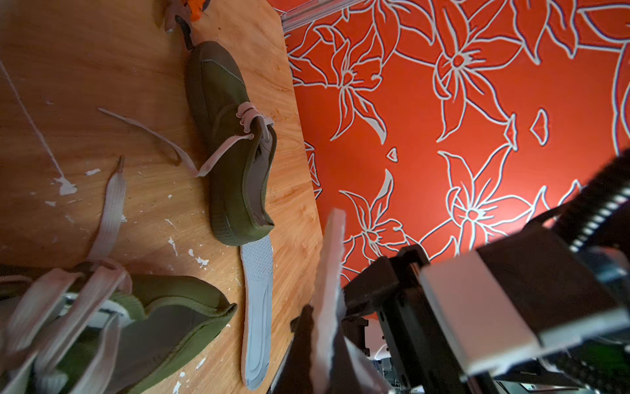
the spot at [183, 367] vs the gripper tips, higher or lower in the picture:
Lower.
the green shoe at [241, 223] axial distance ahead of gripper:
0.164 m.
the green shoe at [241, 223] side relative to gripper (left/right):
Left.
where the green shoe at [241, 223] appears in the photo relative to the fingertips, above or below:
Above.
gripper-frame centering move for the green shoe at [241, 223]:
0.095 m left, 0.069 m down.
